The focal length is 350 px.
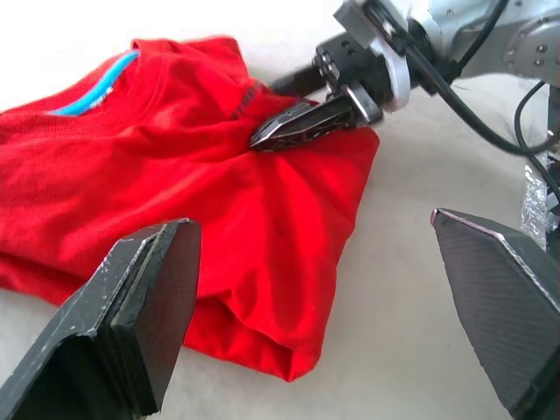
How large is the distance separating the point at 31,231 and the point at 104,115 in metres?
0.09

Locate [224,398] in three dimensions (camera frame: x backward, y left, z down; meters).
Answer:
(-0.139, 0.023, 0.077)

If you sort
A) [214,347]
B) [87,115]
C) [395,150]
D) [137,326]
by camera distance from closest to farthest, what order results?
[137,326]
[214,347]
[87,115]
[395,150]

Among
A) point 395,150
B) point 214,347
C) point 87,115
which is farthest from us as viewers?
point 395,150

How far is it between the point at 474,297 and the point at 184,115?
0.19m

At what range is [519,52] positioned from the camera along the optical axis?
0.23m

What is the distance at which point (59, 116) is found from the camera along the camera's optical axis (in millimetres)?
191

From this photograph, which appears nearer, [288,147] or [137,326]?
[137,326]

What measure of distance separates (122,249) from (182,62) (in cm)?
19.2

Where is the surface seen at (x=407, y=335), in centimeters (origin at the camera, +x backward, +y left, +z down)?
(-17.4, -6.4, 6.5)

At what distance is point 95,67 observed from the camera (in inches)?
9.62

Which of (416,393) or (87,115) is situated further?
(87,115)

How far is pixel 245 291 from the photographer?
147 millimetres

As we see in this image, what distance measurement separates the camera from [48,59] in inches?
9.49

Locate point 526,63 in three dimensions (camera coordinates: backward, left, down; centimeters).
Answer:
(-23.2, -16.7, -9.8)

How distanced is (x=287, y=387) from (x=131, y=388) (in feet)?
0.33

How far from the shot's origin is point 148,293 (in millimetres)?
62

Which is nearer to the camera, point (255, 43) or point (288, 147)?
point (288, 147)

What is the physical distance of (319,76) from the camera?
25.6 centimetres

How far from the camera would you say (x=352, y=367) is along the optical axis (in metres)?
0.16

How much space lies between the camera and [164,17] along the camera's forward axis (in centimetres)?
30.9

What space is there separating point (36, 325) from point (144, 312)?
0.360 ft
